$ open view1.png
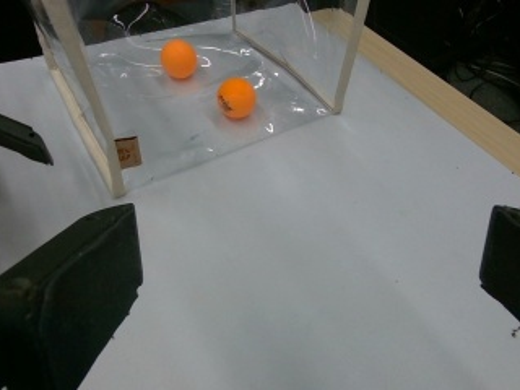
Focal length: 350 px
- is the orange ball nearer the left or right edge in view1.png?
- Left.
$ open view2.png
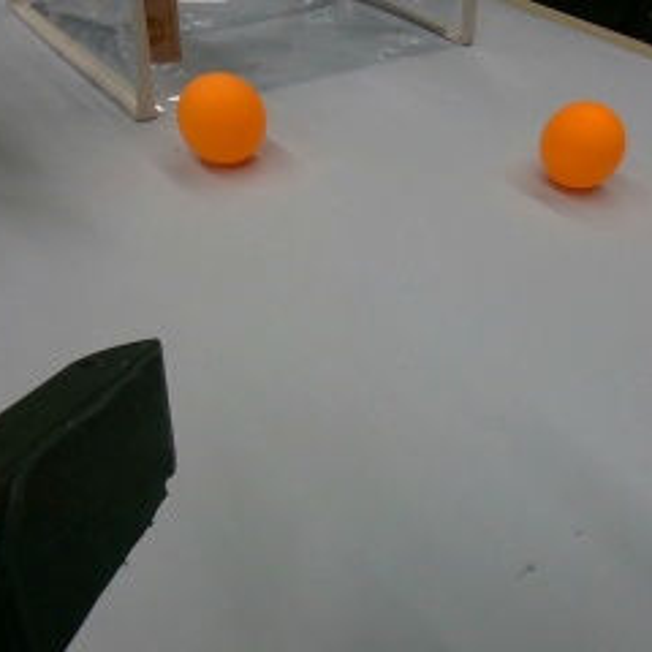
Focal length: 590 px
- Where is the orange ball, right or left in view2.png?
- Left.
